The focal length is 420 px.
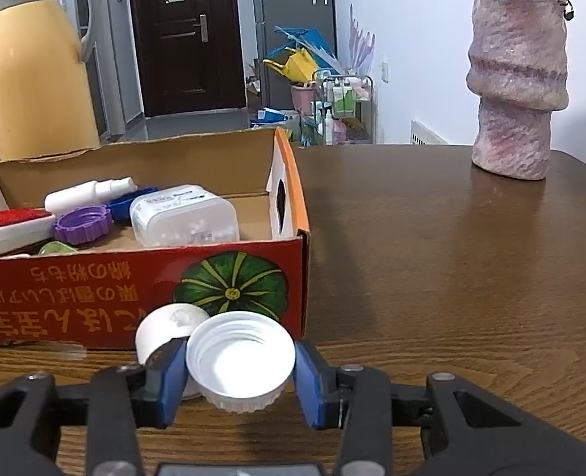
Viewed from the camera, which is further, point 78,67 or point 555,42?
point 78,67

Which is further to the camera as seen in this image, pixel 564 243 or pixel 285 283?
pixel 564 243

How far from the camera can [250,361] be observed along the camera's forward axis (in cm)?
13.6

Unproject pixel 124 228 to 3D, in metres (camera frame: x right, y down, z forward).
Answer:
(-0.155, -0.009, 0.368)

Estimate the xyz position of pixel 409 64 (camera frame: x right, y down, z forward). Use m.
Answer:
(0.438, -0.629, 1.421)

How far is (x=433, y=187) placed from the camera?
44.5cm

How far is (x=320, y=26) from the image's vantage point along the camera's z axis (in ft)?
8.748

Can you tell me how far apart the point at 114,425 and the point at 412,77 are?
1.550 metres

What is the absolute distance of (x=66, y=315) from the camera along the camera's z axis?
209 mm

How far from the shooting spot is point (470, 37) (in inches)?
36.83

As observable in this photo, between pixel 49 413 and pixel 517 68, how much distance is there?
1.653 feet

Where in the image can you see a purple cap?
(83, 224)

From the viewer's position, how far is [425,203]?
0.407 meters

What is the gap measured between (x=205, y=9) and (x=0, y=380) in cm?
453.4

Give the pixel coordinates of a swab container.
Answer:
(182,222)

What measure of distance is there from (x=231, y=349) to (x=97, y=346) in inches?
5.03

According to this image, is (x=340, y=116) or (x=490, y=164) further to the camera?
(x=340, y=116)

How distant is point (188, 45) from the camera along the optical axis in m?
4.081

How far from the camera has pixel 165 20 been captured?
12.911 feet
